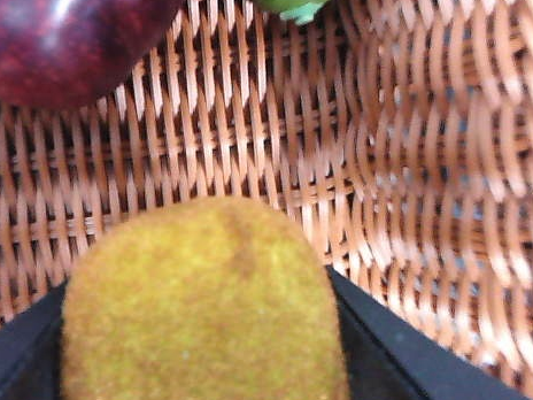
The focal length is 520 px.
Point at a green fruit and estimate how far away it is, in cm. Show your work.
Pixel: (201, 327)
Endpoints: (63, 315), (335, 315)
Apparent size = 335 - 63 = 272 px
Real size ≈ 4.8 cm
Depth = focal length × real size / apparent size = 520 × 4.8 / 272 = 9.2 cm
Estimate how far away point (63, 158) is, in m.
0.156
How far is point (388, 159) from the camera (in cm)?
14.4
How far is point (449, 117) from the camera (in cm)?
12.3
